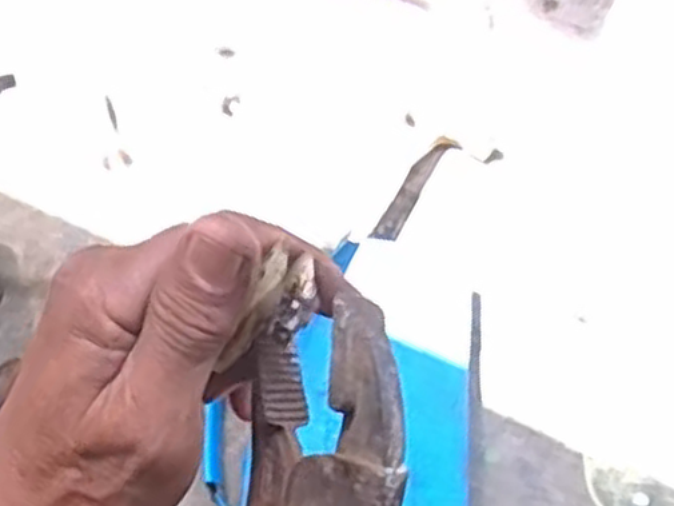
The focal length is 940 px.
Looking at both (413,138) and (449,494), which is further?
(413,138)

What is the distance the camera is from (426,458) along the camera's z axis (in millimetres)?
625

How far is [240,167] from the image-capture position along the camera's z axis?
794 millimetres

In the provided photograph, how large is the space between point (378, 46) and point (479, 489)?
403mm

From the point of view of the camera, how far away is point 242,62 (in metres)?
0.832

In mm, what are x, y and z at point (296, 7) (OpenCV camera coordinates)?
(-37, -228, 868)

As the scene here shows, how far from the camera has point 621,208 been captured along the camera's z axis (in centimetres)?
78.5

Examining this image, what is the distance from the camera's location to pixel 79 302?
0.255 m

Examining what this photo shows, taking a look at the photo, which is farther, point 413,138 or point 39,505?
point 413,138

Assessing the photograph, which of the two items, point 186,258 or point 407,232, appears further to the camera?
point 407,232

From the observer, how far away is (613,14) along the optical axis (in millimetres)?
902

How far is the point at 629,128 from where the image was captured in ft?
2.724

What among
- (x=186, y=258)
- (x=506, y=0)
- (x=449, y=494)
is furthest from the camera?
(x=506, y=0)

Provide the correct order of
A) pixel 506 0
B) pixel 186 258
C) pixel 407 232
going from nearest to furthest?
pixel 186 258 < pixel 407 232 < pixel 506 0

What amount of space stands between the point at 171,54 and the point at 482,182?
0.965ft

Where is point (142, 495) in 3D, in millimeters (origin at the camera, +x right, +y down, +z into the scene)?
(-53, 66, 255)

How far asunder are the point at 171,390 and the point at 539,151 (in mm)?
616

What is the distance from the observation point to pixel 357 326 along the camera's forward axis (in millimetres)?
240

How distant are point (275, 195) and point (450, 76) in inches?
7.69

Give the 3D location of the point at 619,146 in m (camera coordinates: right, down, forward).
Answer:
(0.241, -0.092, 0.819)

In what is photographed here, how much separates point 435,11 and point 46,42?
0.362m

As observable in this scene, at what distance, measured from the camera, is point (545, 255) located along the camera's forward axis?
2.530 feet
